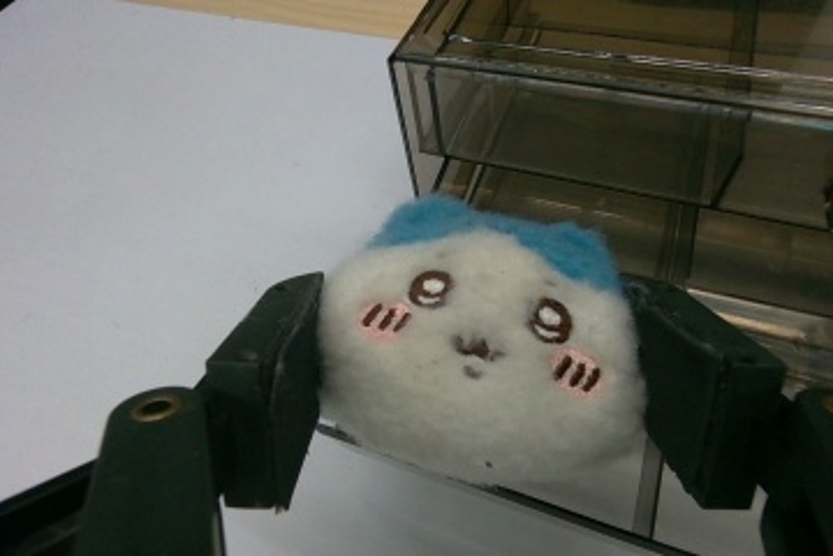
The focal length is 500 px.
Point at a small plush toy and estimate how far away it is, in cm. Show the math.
Position in the image: (484, 383)
Endpoints: (322, 311), (639, 377)
Apparent size = √((639 - 322)² + (377 - 311)²) = 324 px
Actual size ≈ 5.0 cm
Distance from the camera = focal length · actual size / apparent size = 500 · 5.0 / 324 = 7.7 cm
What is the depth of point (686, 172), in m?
0.117
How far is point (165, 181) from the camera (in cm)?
26.1
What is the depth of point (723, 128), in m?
0.103
